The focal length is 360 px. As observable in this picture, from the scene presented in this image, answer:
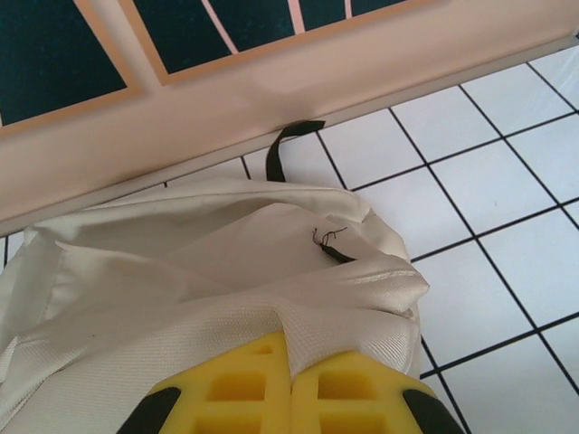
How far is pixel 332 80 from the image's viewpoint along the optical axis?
0.44 metres

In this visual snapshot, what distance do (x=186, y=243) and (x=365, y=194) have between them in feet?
0.66

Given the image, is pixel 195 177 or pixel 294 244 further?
pixel 195 177

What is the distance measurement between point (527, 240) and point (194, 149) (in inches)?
15.37

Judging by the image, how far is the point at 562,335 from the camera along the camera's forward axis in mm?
318

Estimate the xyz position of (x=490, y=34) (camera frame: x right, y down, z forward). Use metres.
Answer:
(0.263, -0.239, 0.460)

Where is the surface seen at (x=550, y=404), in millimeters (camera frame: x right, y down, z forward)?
(218, 154, 295)

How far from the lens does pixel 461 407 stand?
0.30 meters

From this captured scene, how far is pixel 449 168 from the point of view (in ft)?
1.34

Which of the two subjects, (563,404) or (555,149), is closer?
(563,404)

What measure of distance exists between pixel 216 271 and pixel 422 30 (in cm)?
36.3

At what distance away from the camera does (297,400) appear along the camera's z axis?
6.1 centimetres

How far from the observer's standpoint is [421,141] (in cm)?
43.1

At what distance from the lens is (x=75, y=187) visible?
0.44 m

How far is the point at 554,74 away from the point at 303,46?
335mm

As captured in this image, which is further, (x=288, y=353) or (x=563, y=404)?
(x=563, y=404)

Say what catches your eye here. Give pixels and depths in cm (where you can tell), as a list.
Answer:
- desk (507, 262): 35.3 cm
- bag (181, 271)
- wall (272, 99): 43.1 cm

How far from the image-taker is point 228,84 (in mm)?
396
